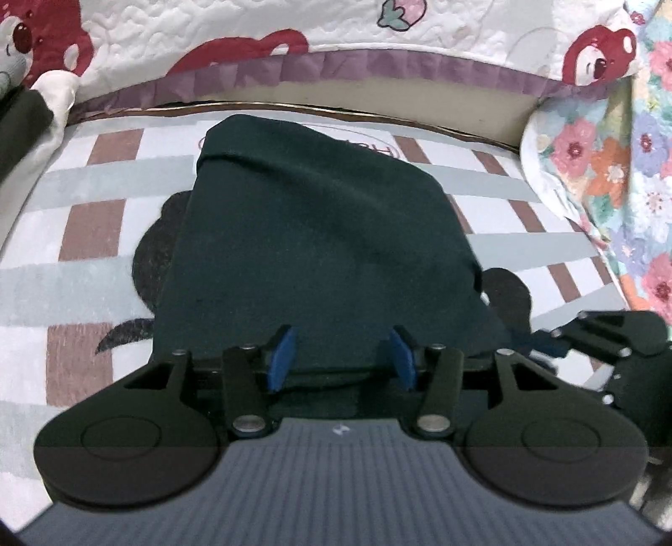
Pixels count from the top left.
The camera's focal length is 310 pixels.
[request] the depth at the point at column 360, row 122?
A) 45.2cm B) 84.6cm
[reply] A)
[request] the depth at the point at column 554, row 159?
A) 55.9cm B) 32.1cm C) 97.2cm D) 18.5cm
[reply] A)
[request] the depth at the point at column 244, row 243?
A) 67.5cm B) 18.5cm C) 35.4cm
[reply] B)
